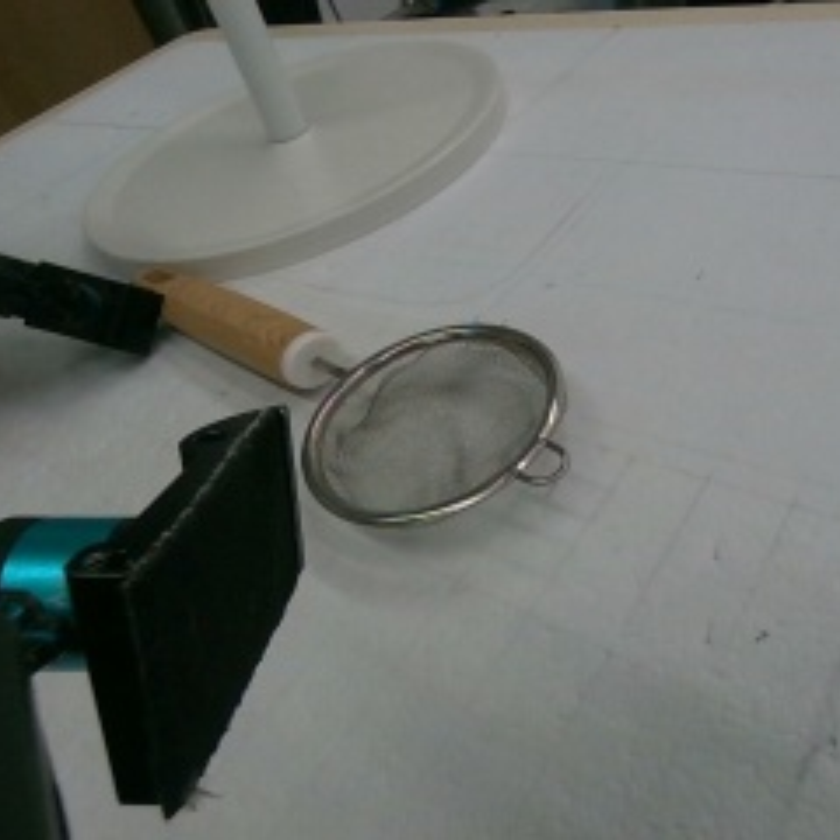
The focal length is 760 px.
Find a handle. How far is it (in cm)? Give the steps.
Location: (243, 327)
Edges: (223, 351), (249, 298)
Size in the image = sqrt((249 - 223)^2 + (351 - 298)^2) = 59 px
Physical size: about 1.9 cm
Distance from the camera = focal length * physical size / size in the image = 760 * 1.9 / 59 = 24.5 cm
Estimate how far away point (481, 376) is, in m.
0.220
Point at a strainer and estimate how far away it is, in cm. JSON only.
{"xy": [439, 414], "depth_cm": 21.2}
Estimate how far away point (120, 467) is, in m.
0.232
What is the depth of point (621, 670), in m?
0.147
